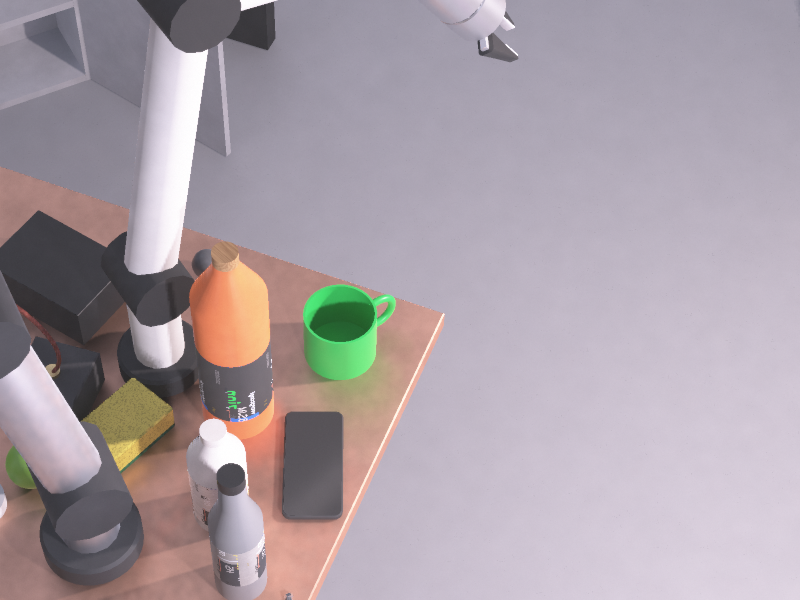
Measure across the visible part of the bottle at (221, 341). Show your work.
True size ≈ 8.4 cm
Edges: (195, 344), (269, 336)
Size in pixels = √((269 − 195)² + (344 − 336)²) = 74 px
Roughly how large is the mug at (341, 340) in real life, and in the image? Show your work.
True size ≈ 11.7 cm
Edges: (333, 379), (353, 287)
Size in pixels = √((353 − 333)² + (379 − 287)²) = 94 px
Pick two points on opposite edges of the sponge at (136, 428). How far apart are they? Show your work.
True size ≈ 7.8 cm
Edges: (110, 397), (151, 446)
Size in pixels = √((151 − 110)² + (446 − 397)²) = 64 px
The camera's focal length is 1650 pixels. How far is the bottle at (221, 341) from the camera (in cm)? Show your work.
Depth = focal length × true size ÷ size in pixels = 1650 × 8.4 ÷ 74 = 187.3 cm
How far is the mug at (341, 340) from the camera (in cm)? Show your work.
Depth = focal length × true size ÷ size in pixels = 1650 × 11.7 ÷ 94 = 205.4 cm
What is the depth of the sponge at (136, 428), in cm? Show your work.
Depth = focal length × true size ÷ size in pixels = 1650 × 7.8 ÷ 64 = 201.1 cm
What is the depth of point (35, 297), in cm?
207.1
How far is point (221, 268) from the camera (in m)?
1.79
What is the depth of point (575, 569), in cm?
278.7
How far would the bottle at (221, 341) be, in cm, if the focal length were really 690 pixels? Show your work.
Depth = focal length × true size ÷ size in pixels = 690 × 8.4 ÷ 74 = 78.3 cm
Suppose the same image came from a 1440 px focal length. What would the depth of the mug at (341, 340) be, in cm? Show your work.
Depth = focal length × true size ÷ size in pixels = 1440 × 11.7 ÷ 94 = 179.2 cm
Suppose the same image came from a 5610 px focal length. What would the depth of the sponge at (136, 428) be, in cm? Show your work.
Depth = focal length × true size ÷ size in pixels = 5610 × 7.8 ÷ 64 = 683.7 cm
